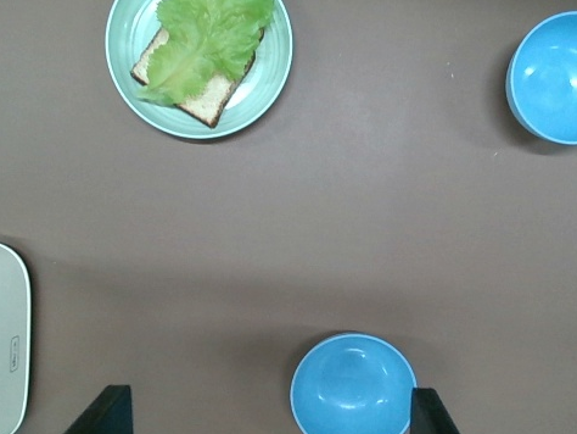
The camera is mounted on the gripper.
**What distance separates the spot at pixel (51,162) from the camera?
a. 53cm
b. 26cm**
a. 53cm

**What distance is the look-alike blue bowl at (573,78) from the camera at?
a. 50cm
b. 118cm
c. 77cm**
a. 50cm

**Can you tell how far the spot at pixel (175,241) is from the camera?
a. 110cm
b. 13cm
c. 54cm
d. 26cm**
c. 54cm

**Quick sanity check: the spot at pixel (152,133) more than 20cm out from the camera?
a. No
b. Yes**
b. Yes

